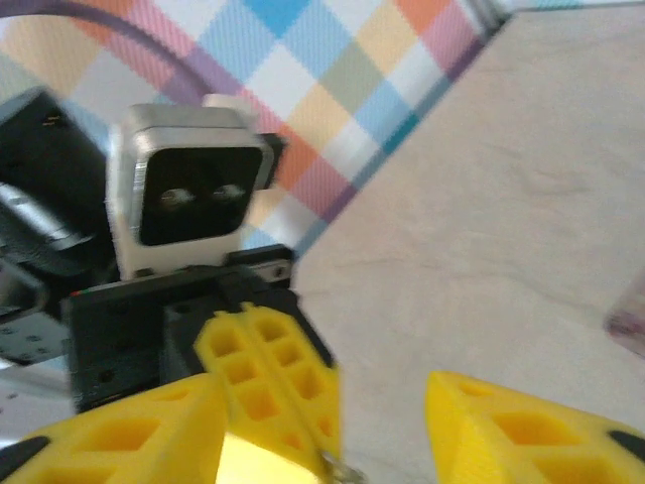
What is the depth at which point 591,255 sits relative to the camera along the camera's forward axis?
0.367 m

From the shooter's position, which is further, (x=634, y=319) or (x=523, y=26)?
(x=523, y=26)

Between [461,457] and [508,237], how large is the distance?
16.34 inches

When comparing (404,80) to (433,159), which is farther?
(404,80)

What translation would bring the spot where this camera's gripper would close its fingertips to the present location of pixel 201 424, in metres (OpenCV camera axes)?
(-0.024, 0.001, -0.015)

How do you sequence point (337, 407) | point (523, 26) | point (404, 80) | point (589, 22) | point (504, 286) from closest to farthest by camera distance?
point (337, 407) < point (504, 286) < point (589, 22) < point (523, 26) < point (404, 80)

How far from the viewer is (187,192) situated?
0.125 metres

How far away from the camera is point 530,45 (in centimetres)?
57.5

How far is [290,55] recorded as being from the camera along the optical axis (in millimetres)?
619

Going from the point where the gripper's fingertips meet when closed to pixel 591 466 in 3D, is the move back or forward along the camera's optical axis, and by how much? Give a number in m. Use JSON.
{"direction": "back", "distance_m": 0.036}

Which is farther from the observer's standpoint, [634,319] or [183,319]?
[634,319]

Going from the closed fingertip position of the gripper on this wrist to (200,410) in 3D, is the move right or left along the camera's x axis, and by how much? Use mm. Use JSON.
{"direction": "left", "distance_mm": 24}

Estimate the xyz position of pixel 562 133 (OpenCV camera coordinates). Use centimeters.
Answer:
(28.6, -12.8, 45.8)

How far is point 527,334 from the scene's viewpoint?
0.371 meters

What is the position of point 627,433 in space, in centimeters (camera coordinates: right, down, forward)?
(4.9, 3.0, 6.2)

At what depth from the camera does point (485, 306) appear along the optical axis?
1.367ft

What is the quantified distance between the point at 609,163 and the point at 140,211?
1.494 feet

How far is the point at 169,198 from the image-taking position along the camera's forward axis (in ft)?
0.405

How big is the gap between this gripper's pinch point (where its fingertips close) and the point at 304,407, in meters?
0.034

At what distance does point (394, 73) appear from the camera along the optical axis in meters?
0.690

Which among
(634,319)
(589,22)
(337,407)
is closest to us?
(337,407)

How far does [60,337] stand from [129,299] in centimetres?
11.6

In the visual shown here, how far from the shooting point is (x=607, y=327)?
0.831 feet

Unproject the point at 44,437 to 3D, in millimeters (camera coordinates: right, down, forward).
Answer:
(-45, 32, 64)

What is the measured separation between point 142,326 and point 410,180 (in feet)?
1.726

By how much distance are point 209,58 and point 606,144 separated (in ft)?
1.714

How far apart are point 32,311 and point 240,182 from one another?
15.2 cm
